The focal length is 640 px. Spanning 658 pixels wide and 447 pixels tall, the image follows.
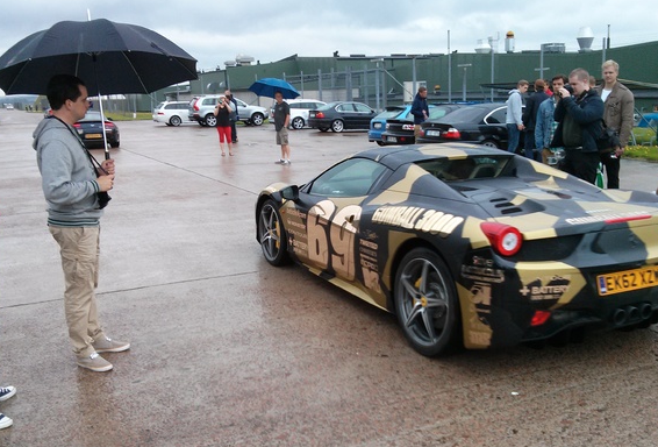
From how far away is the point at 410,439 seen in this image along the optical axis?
3182 millimetres

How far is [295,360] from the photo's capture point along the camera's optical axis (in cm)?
417

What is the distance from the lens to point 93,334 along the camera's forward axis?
172 inches

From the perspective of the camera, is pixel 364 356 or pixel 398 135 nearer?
pixel 364 356

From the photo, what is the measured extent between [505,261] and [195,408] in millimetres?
1917

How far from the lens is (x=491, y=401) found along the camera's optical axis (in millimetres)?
3558

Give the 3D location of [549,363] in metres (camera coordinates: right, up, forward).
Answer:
(1.39, -0.88, 4.01)

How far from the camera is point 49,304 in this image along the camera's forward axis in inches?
214

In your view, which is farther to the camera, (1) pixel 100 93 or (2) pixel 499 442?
(1) pixel 100 93

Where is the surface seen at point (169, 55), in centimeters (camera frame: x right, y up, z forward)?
(-115, 121, 463)

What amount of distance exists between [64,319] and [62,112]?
1910mm

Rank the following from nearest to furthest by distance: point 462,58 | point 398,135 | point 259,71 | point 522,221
point 522,221
point 398,135
point 462,58
point 259,71

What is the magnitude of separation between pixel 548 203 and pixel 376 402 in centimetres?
170

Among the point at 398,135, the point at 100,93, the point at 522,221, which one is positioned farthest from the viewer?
the point at 398,135

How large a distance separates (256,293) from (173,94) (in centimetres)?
5974

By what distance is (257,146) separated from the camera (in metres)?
21.3

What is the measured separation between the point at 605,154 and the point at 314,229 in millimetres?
3964

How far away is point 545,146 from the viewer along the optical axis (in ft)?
32.1

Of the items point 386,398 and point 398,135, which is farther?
point 398,135

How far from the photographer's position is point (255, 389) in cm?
378

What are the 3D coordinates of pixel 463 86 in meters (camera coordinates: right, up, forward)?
(5.92, 6.02, 28.11)

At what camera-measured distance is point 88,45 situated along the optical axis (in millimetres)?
4174

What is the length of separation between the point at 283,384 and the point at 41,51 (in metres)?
2.59
